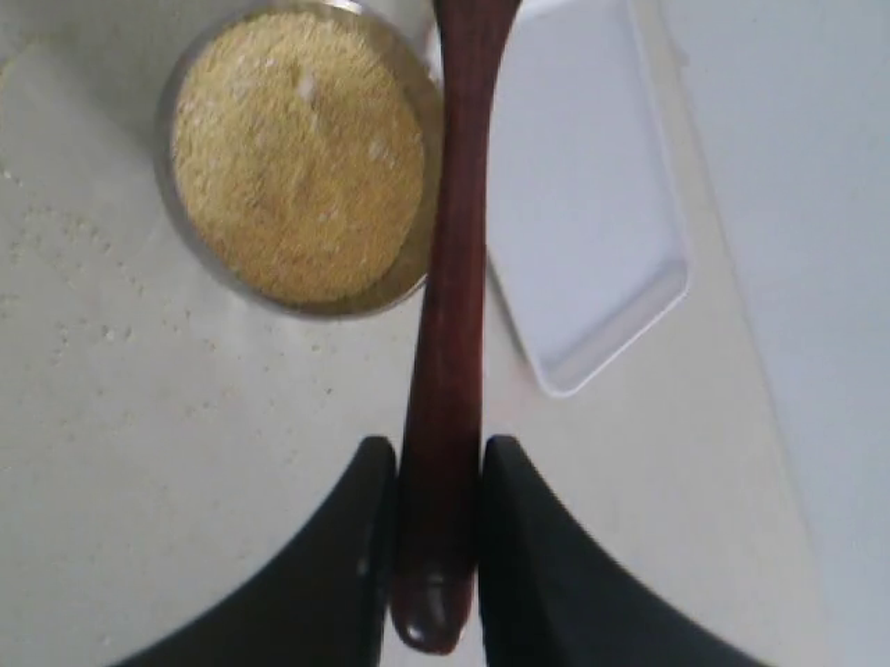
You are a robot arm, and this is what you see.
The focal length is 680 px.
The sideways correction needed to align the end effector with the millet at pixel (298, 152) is six centimetres to the left.
